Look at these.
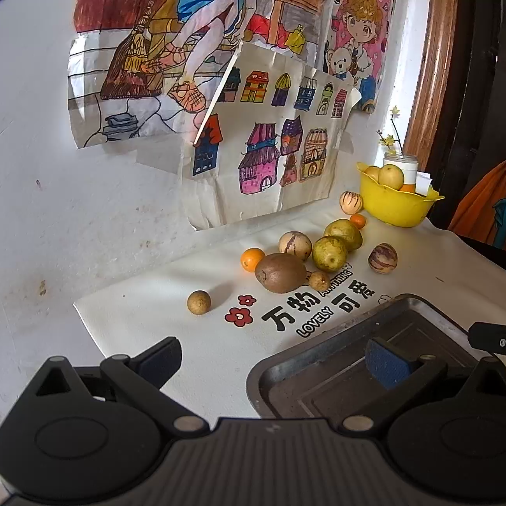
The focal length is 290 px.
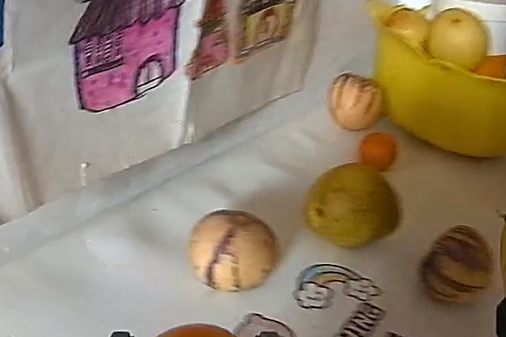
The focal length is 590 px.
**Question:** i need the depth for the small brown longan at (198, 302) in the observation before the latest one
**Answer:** approximately 12.1 inches

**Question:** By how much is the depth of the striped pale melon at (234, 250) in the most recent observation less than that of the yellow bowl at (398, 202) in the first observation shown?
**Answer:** 9.6 inches

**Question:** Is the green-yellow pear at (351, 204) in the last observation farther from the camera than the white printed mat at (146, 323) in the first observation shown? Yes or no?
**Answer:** yes

